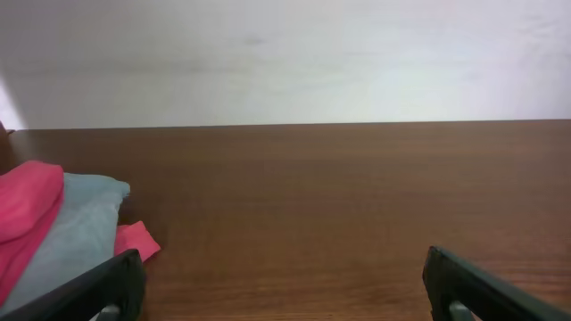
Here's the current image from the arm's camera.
Left or right: where is the grey garment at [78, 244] relative to the jaws?
=> left
Approach-axis distance from fingertips to the grey garment, please. I need it in m. Number only.
=> 0.13
